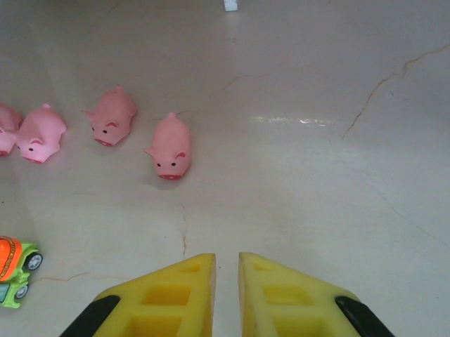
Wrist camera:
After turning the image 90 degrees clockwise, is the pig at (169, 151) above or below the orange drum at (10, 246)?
Below.
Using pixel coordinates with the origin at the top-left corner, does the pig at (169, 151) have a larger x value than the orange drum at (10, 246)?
Yes.
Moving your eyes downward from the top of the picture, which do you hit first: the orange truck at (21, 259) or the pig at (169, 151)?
The pig.
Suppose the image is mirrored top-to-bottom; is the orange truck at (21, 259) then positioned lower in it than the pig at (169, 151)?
No.
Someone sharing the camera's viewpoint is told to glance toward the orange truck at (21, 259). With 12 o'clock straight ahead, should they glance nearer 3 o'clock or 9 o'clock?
9 o'clock.
